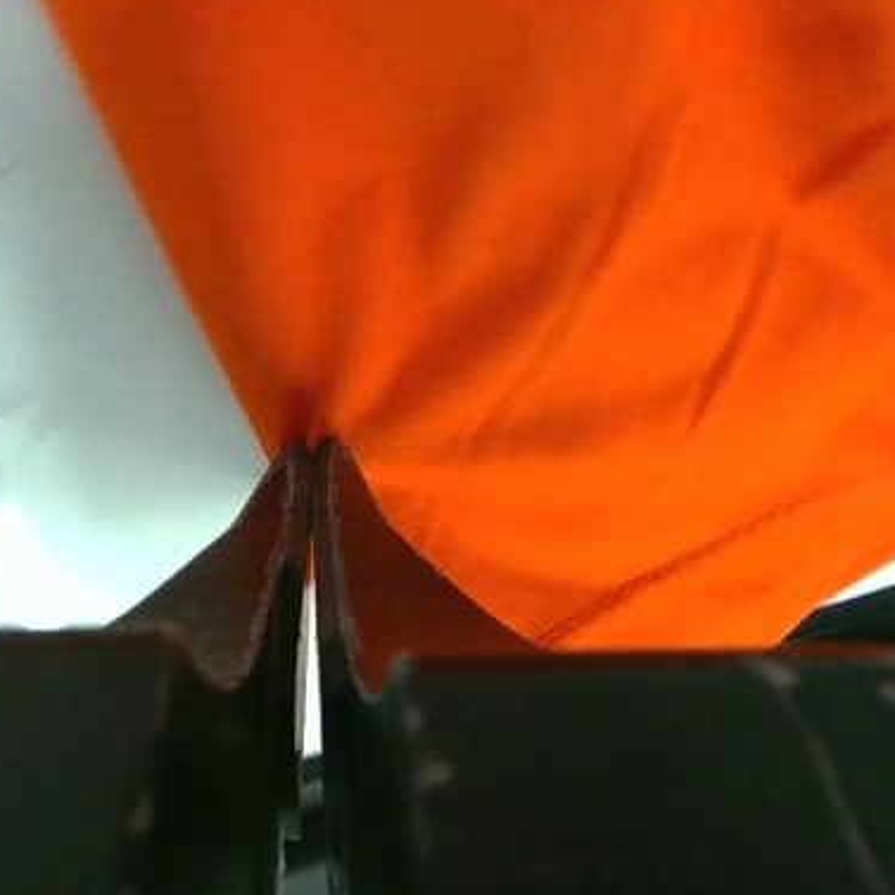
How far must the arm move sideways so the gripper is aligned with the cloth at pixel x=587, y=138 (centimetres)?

3.9 centimetres right

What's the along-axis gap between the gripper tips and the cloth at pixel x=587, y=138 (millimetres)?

Approximately 25 millimetres

